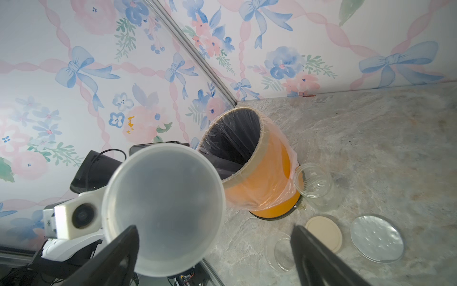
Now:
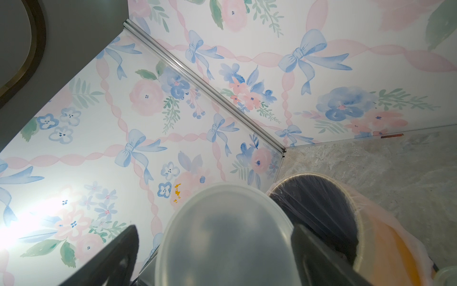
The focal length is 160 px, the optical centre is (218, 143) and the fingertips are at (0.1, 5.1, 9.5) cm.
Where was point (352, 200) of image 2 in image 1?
[262, 120]
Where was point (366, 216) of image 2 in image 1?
[267, 129]
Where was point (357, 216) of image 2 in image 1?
[262, 129]
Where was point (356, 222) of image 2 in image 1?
[260, 132]
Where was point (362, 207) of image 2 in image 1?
[266, 124]
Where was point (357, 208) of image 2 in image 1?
[263, 124]
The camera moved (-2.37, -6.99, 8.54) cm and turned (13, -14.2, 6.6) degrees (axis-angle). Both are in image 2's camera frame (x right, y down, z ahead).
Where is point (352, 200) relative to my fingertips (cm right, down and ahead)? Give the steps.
Same point in image 1: (262, 120)
Lens distortion: small, but non-square pixels can throw off triangulation
Estimated depth ~ 25.5 cm
Right of the camera ~ 21.5 cm
Down from the camera ~ 8.5 cm
From the fingertips = (right, down, depth) - fingertips = (21.5, 8.5, 25.5) - (0.1, 5.1, 9.5) = (21.4, 3.4, 16.0) cm
Between the fingers? no
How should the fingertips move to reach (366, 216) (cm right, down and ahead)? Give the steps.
Same point in image 1: (267, 129)
Lens distortion: small, but non-square pixels can throw off triangulation
Estimated depth ~ 23.7 cm
Right of the camera ~ 22.1 cm
Down from the camera ~ 10.2 cm
From the fingertips = (right, down, depth) - fingertips = (22.1, 10.2, 23.7) - (0.1, 5.1, 9.5) = (22.0, 5.1, 14.2) cm
Between the fingers? no
